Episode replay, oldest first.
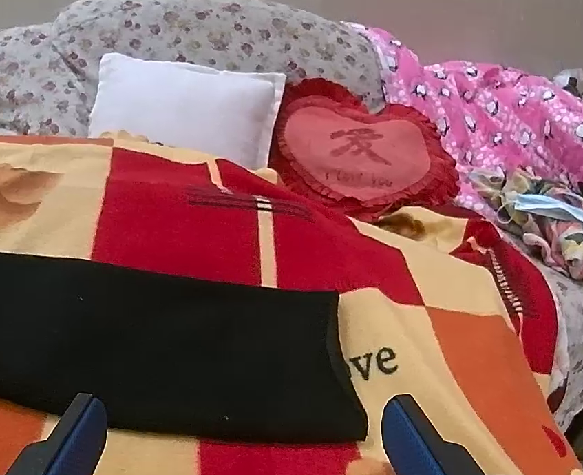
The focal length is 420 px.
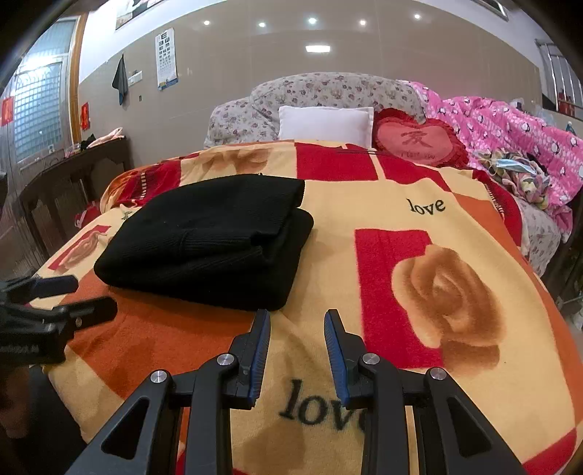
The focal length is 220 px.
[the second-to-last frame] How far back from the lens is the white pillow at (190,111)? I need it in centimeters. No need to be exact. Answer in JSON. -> {"answer_cm": 83}
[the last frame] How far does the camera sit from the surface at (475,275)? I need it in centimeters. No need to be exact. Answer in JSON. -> {"answer_cm": 17}
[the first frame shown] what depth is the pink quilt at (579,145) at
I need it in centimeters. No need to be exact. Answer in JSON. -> {"answer_cm": 83}
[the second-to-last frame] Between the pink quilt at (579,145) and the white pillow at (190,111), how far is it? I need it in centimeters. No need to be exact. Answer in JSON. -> {"answer_cm": 89}
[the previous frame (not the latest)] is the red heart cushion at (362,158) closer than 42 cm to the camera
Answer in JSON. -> {"answer": false}
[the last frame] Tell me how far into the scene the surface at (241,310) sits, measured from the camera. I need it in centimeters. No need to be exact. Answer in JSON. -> {"answer_cm": 16}
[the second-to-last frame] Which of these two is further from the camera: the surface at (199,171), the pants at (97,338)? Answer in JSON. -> {"answer": "surface at (199,171)"}
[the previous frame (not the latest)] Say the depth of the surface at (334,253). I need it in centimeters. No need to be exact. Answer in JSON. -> {"answer_cm": 34}
